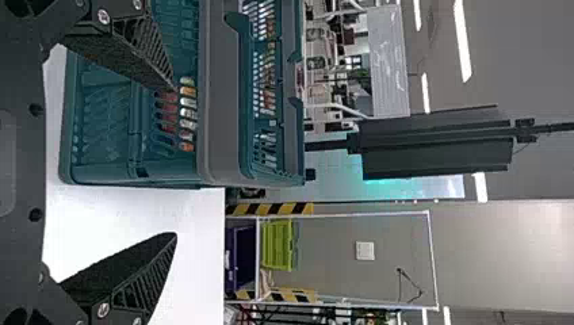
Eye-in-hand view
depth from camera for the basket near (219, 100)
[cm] 31.0 cm
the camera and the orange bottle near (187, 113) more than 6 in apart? yes
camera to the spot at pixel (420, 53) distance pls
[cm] 544.7 cm
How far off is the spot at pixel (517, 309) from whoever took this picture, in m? 1.840 m
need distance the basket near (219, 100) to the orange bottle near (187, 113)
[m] 0.056 m
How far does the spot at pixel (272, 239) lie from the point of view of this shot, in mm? 1960 mm
